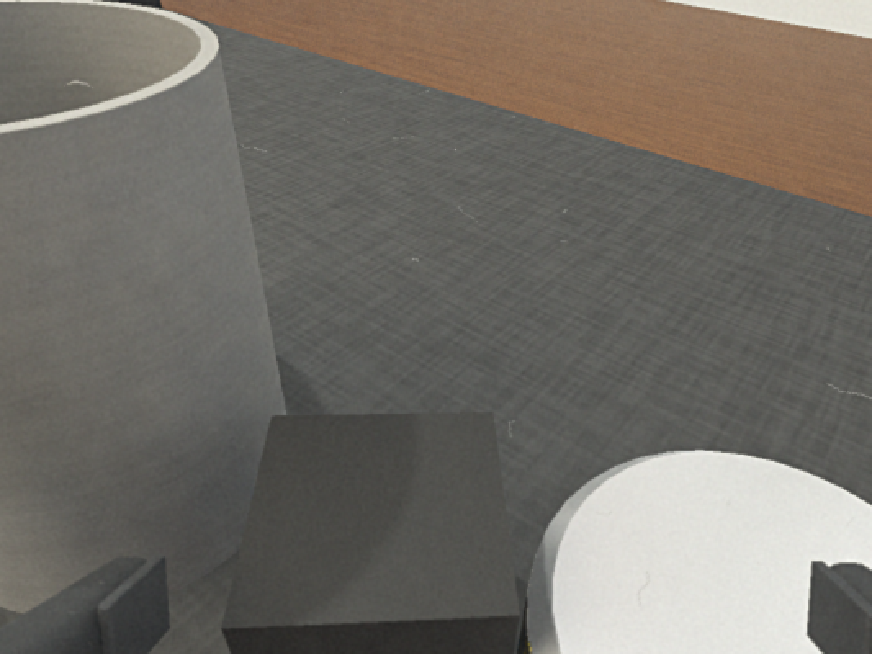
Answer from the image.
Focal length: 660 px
(1) Quick one: gripper-relative move to the mug located at (98, 298), all three components, in meters?
Solution: left by 0.06, up by 0.04, forward by 0.01
(2) Quick one: gripper-relative move to the can located at (707, 605), all three components, in meters?
Solution: right by 0.04, down by 0.01, forward by 0.02
(3) Quick one: gripper-relative move to the point at (198, 489), all three components, in meters?
Solution: left by 0.06, up by 0.00, forward by 0.04
(4) Quick one: gripper-relative move to the point at (413, 210), all three components, in meters?
Solution: left by 0.03, up by 0.07, forward by 0.21
(5) Quick one: gripper-relative move to the point at (301, 525), all three components, in meters?
Solution: left by 0.03, up by 0.00, forward by 0.01
(6) distance gripper fingertips→the block located at (375, 579), in meters? Leave out the unit.
Solution: 0.02
